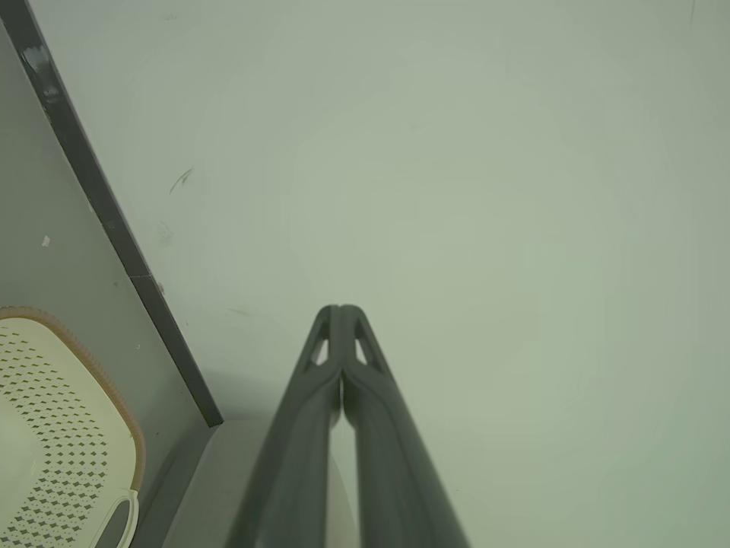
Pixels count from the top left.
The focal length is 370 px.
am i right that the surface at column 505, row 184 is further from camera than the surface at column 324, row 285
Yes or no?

No

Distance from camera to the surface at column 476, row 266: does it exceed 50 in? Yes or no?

No

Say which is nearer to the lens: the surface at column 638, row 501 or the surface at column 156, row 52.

The surface at column 156, row 52

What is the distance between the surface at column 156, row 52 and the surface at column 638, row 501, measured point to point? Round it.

51 in

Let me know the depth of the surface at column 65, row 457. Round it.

17 in

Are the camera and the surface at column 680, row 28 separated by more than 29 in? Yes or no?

No

